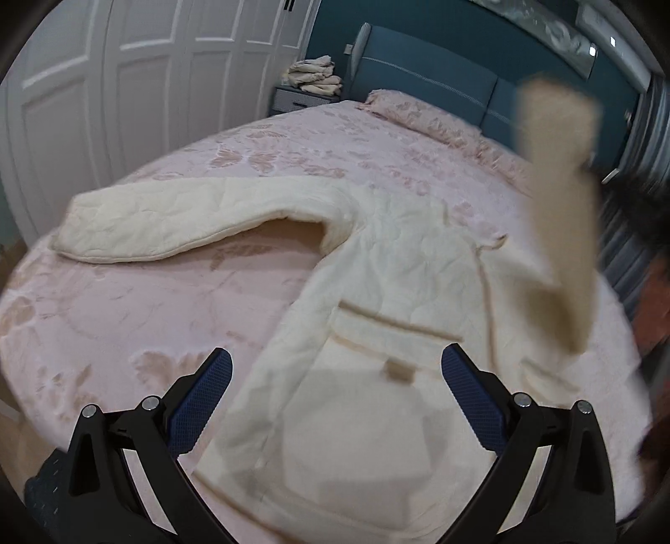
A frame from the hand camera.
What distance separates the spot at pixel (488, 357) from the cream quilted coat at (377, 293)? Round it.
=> 0.16m
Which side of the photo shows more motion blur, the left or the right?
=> The right side is more blurred by motion.
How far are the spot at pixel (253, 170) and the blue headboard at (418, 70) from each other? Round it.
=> 1.52m
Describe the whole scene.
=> A cream quilted garment with long sleeves is spread out on a bed with pink floral bedding, and two black gripper fingers with dark blue pads reach in from the bottom. Behind the bed are a blue headboard, white paneled doors and a small nightstand with folded fabric on it.
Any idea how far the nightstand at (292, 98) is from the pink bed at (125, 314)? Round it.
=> 1.77m
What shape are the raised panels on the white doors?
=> Rectangular
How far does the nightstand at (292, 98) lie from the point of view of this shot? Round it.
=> 1.46m
